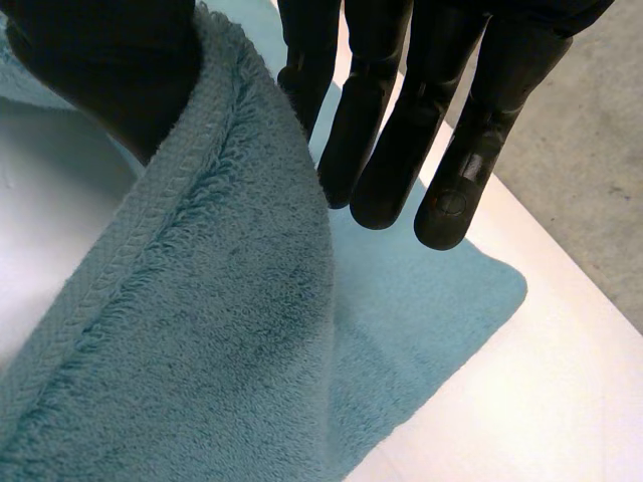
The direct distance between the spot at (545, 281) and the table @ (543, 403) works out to 21.5 centimeters.
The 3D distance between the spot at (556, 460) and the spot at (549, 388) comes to 6.7 centimeters.
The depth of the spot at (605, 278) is 60.1 centimeters.
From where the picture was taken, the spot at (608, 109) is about 53.7 centimeters away.
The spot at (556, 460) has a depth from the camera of 28.2 centimeters.
